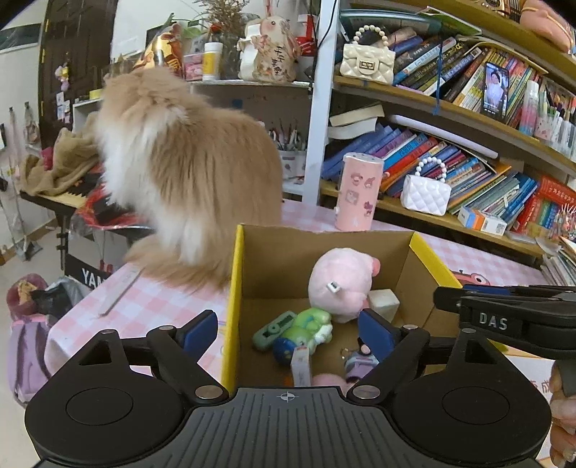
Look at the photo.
The spot at <402, 59> is less than 200 millimetres from camera, true? Reply YES or NO. Answer: NO
Need to know if the spot at <408, 37> is further from the camera than the spot at <372, 238>. Reply YES or NO. Answer: YES
how about the spot at <287, 329>, is it farther than 100 millimetres from the camera
Reply YES or NO. Answer: YES
How far off is the spot at <117, 122> from whoever took this picture? Roughly is fine. Don't use digits. Answer: two hundred seventy-six millimetres
What distance separates the spot at <235, 260> from the camera? Roughly is fine. Don't use digits. Answer: two hundred fifty-one millimetres
